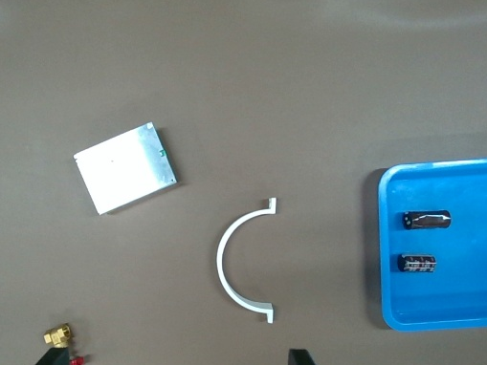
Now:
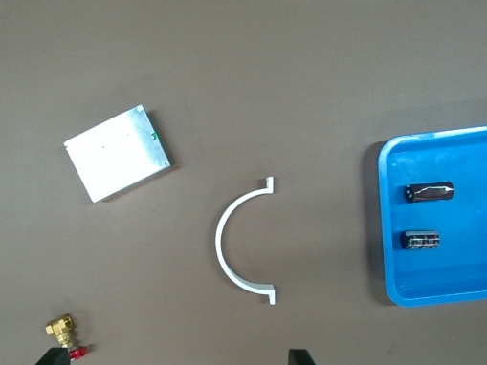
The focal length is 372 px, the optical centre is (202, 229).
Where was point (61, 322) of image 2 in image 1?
[60, 331]
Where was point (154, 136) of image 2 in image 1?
[162, 153]
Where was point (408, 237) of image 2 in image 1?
[404, 259]
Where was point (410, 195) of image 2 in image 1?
[409, 222]
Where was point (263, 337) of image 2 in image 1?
[260, 355]
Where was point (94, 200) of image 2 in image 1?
[100, 212]
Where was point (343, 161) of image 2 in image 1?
[344, 186]
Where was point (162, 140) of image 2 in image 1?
[169, 158]
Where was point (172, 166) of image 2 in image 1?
[178, 183]
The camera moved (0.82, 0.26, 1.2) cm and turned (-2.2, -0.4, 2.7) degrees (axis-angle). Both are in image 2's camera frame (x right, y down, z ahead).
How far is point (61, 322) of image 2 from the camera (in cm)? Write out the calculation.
Same point in image 1: (60, 331)
Lens distortion: small
Corrected for the turn = (60, 331) rotated by (2.2, 0.4, -2.7) degrees = (69, 322)
Parallax in x = 69 - 61 = 8 px, too small to triangulate
Estimated depth ≈ 59.5 cm
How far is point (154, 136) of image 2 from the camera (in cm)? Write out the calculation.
Same point in image 1: (162, 153)
Lens distortion: small
Corrected for the turn = (162, 153) rotated by (2.2, 0.4, -2.7) degrees = (160, 140)
Parallax in x = 160 - 154 = 6 px, too small to triangulate
Estimated depth ≈ 54.2 cm
